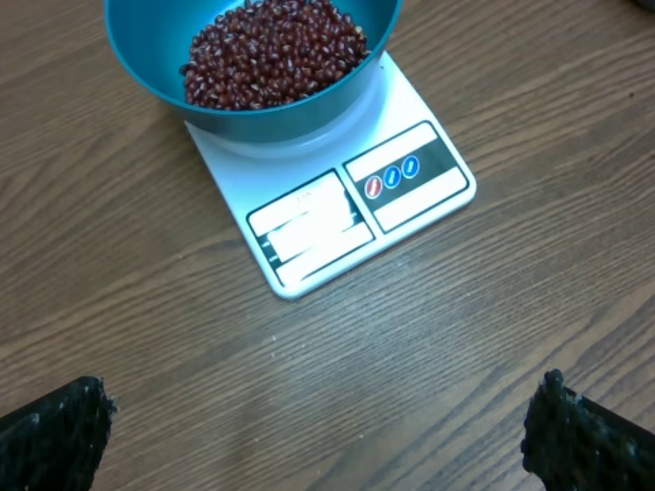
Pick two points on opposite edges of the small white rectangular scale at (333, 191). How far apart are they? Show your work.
True size ≈ 15.0 cm
Edges: (234, 215), (430, 113)
Size in pixels = √((430 - 234)² + (215 - 113)²) = 221 px
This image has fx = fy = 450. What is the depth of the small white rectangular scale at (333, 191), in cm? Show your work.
Depth = focal length × true size / size in pixels = 450 × 15.0 / 221 = 30.5 cm
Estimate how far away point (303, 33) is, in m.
0.29
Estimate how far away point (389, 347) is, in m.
0.28
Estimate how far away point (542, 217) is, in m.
0.30
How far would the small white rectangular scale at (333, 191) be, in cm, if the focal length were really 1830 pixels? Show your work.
Depth = focal length × true size / size in pixels = 1830 × 15.0 / 221 = 124.2 cm
